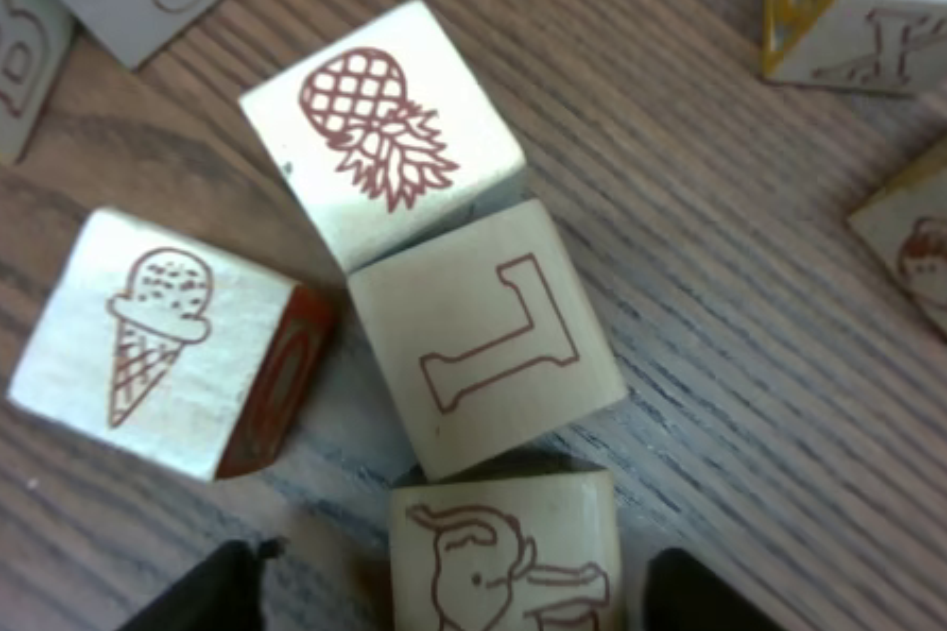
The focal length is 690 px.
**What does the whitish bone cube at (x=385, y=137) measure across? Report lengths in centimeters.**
Roughly 2.9 cm

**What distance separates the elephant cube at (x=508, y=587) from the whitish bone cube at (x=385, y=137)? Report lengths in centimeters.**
Roughly 6.2 cm

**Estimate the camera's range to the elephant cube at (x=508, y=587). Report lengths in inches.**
Roughly 3.4 in

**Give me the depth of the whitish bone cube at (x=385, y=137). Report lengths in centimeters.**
Roughly 9.5 cm

